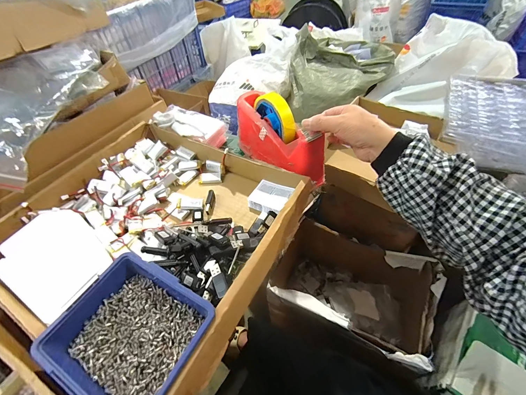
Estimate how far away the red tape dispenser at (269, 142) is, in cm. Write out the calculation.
Edge pixels: (237, 112), (324, 170)
Real size: about 17.9 cm
Size in pixels = sqrt((324 - 237)^2 + (170 - 112)^2) = 105 px
Focal length: about 240 px
Distance from the camera = focal length * real size / size in pixels = 240 * 17.9 / 105 = 40.9 cm
